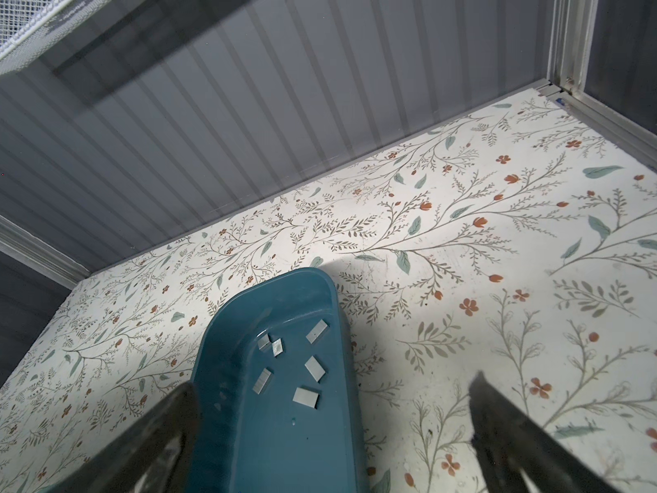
Measured in 3D, the distance from the spot at pixel column 394, row 163 to the staples at pixel column 315, row 368 is 33.2 centimeters.
Measured from the camera, the farther of the spot at pixel column 71, row 41 and the staples at pixel column 315, row 368 is the spot at pixel column 71, row 41.
From the viewpoint of this photo, the spot at pixel column 334, row 150 is 55.5 centimeters away.
The spot at pixel column 267, row 187 has a depth from the camera of 61.9 centimeters.
The actual distance between the spot at pixel column 523, row 199 and the spot at pixel column 334, row 150 is close to 34.8 centimeters.
In terms of distance to the camera, between the spot at pixel column 68, row 123 and the spot at pixel column 328, row 224 the larger belongs to the spot at pixel column 68, row 123.
The range from the camera to the spot at pixel column 394, row 163 is 46.7 centimeters.
